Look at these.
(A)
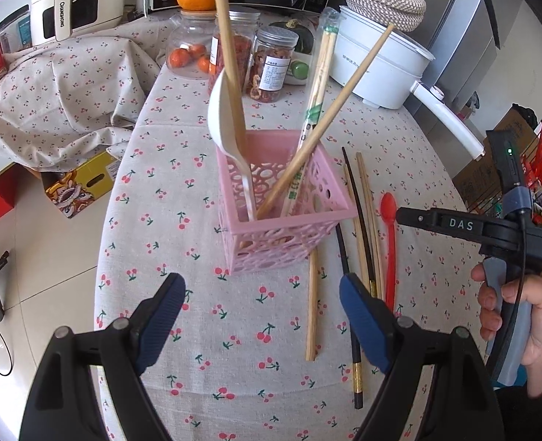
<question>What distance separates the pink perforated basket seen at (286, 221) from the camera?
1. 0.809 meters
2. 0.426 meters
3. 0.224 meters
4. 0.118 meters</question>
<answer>4</answer>
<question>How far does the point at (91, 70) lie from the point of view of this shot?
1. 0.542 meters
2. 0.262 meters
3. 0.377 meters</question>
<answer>2</answer>
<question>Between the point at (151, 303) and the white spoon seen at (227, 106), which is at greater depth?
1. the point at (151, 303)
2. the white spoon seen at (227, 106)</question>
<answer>2</answer>
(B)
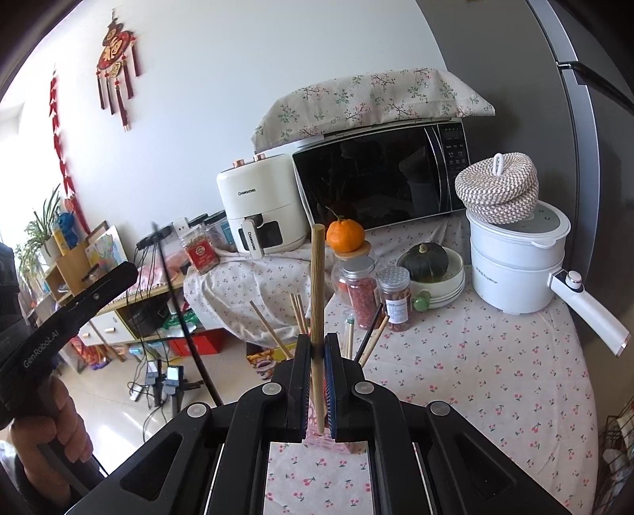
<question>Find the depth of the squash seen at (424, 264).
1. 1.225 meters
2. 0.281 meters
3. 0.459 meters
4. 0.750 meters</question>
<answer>3</answer>
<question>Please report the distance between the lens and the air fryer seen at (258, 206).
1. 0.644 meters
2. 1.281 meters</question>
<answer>1</answer>
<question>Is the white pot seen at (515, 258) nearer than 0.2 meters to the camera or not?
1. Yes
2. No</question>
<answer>2</answer>
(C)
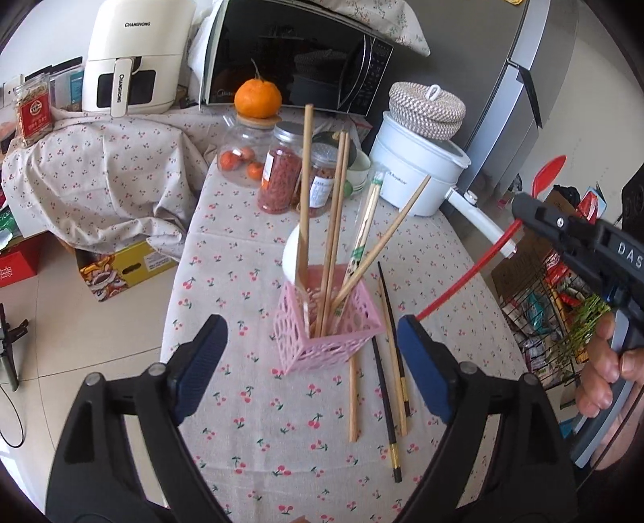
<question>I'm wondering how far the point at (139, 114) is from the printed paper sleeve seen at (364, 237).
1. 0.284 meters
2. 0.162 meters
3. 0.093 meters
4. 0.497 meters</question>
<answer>4</answer>
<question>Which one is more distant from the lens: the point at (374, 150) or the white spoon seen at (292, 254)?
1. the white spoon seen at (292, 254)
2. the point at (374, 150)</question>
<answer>2</answer>
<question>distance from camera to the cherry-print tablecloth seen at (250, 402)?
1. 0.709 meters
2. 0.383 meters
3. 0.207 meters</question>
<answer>3</answer>
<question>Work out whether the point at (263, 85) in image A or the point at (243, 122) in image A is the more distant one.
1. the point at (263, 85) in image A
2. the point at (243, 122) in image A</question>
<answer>1</answer>
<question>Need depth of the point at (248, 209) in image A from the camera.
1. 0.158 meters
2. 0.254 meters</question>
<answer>1</answer>
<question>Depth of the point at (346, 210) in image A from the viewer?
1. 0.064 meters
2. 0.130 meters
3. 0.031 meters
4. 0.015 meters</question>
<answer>2</answer>
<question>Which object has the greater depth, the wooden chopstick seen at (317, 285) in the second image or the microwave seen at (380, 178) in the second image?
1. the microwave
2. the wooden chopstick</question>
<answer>1</answer>
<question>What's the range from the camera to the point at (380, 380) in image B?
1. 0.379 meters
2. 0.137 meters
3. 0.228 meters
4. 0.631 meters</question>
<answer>1</answer>
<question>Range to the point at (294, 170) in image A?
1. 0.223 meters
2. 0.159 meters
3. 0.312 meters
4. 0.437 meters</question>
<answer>2</answer>
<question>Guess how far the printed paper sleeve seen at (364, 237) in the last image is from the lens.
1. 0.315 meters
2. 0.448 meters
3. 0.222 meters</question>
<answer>3</answer>
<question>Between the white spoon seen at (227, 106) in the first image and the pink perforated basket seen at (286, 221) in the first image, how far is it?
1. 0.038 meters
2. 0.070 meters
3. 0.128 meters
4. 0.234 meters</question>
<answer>2</answer>
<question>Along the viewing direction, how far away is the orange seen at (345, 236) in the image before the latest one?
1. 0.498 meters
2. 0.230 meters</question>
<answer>1</answer>
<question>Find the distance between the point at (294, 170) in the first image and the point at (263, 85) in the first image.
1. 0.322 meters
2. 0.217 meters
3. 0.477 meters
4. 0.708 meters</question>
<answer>2</answer>
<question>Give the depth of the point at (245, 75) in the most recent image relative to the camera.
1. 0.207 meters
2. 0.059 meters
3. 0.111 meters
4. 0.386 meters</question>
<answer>4</answer>
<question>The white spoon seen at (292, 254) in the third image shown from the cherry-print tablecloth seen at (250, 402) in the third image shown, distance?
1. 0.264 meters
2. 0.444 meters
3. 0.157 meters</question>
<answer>3</answer>
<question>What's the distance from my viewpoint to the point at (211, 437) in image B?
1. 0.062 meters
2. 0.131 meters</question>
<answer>1</answer>
